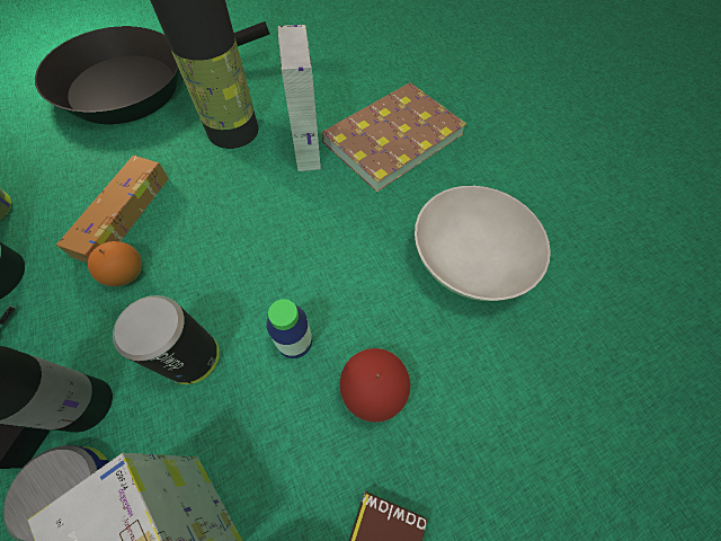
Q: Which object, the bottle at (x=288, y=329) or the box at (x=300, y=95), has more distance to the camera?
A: The box.
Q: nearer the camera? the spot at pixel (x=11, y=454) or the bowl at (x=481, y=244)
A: The spot at pixel (x=11, y=454).
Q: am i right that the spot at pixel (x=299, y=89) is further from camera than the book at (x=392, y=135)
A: No.
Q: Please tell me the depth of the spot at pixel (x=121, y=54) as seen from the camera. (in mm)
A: 725 mm.
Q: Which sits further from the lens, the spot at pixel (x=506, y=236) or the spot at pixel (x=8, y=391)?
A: The spot at pixel (x=506, y=236).
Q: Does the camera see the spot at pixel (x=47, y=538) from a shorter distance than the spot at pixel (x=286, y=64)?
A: Yes.
